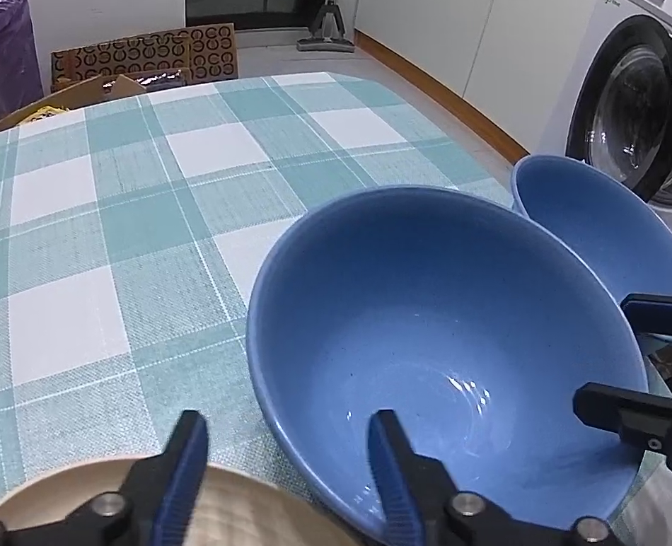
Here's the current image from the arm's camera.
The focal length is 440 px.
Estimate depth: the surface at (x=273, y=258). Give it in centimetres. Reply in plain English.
16.4 cm from the camera.
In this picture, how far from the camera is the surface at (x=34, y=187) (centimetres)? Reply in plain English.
30.2 cm, roughly.
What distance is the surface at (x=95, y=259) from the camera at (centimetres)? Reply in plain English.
It's about 26.2 cm away.
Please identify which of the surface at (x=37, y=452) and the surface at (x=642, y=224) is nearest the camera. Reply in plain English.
It looks like the surface at (x=37, y=452) is nearer.
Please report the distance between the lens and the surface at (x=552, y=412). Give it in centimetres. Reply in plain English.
The camera is 18.7 cm from the surface at (x=552, y=412).
